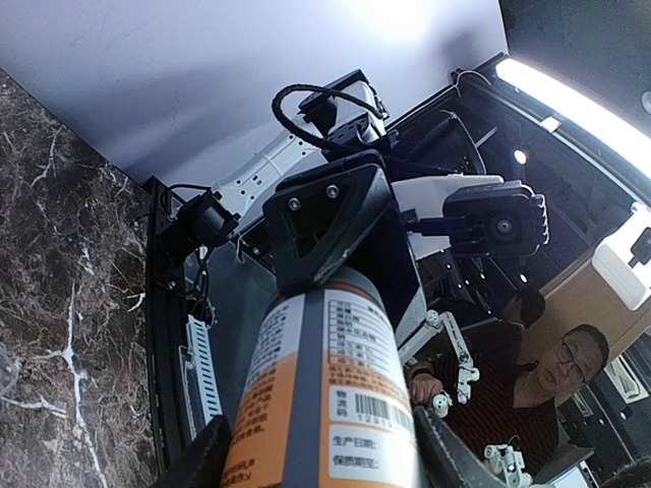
Figure out whether the surface at x=392, y=321 or the surface at x=253, y=191 is nearer the camera.
Answer:
The surface at x=392, y=321
Tell me which of the surface at x=315, y=443 and the surface at x=209, y=313 sits nearer to the lens.
Answer:
The surface at x=315, y=443
What's the distance from my viewpoint to the surface at x=291, y=218?
Answer:
0.175 m
How far apart, point to point, are the surface at x=321, y=417 and the surface at x=315, y=443?
Answer:
0.007 m
how far away is the surface at x=545, y=53 from the camera in this shot
Answer:
2.430 m
Please tell me the depth of the surface at x=321, y=417 as seen from the camera.
Answer:
0.069 m
